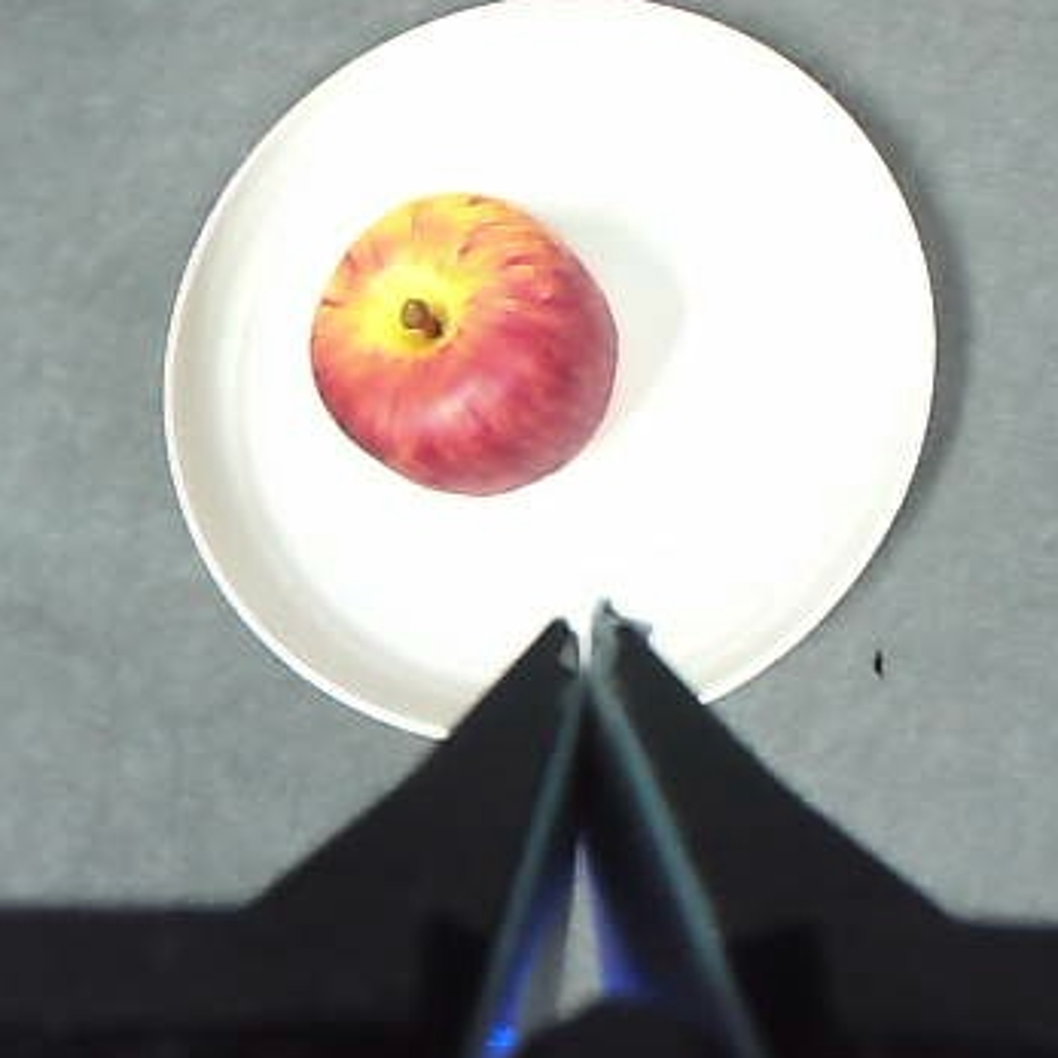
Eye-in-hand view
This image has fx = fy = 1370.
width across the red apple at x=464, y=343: 73 millimeters.
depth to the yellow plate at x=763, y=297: 372 millimeters.
